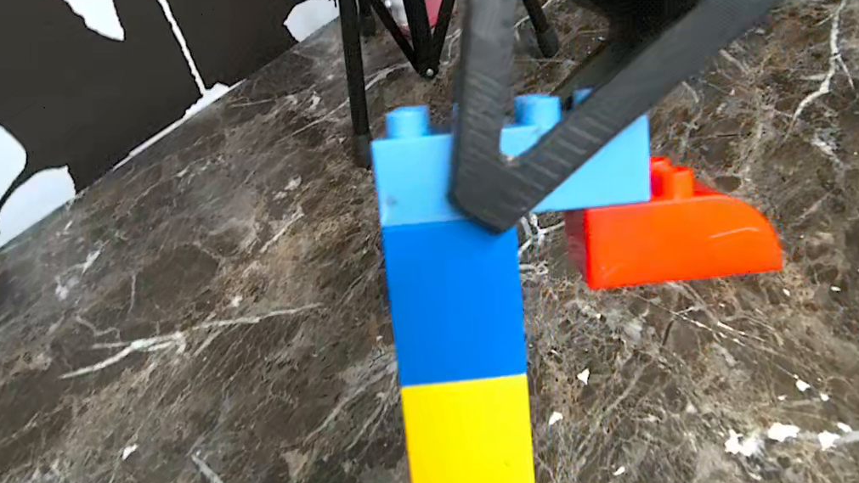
### What would you say the width of the blue brick located at (452, 266) is? Reply in plain English.
I'd estimate 1.2 inches.

